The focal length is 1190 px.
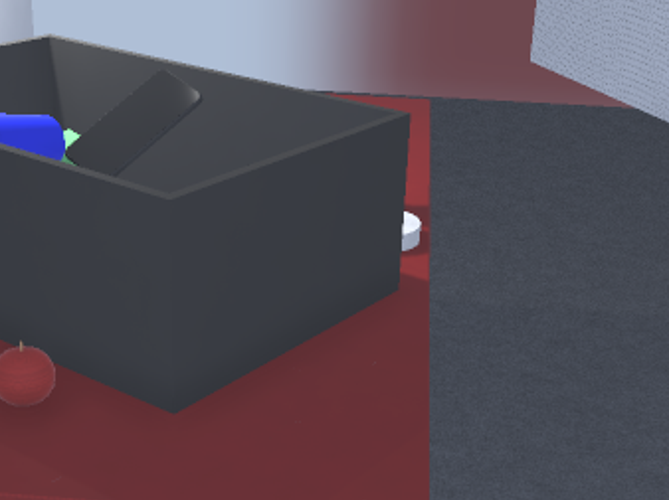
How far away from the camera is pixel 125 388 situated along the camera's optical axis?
118.0 cm

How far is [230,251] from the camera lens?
115.9cm

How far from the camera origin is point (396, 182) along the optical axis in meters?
1.385

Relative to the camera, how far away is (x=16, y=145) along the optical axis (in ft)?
4.189

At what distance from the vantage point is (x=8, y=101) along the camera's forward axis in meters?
1.643

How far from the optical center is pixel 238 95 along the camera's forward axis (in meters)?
1.501

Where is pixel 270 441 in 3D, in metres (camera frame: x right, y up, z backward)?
(-0.060, -0.180, -1.108)

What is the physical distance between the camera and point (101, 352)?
1.186 metres

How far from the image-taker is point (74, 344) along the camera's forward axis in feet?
3.968

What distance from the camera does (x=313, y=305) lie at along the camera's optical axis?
4.280 feet
